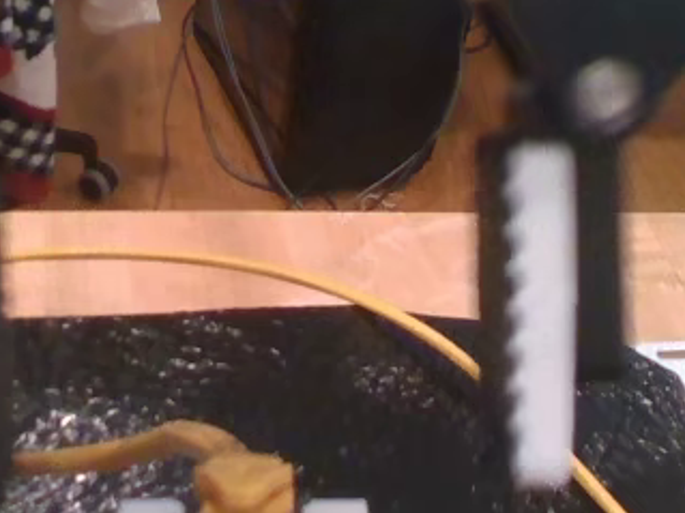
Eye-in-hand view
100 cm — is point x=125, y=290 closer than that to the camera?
yes
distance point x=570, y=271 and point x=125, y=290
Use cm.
roughly 49.1 cm
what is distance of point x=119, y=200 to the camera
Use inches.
roughly 75.0 in
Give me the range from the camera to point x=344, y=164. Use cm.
roughly 192.1 cm
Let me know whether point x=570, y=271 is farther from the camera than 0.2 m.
no
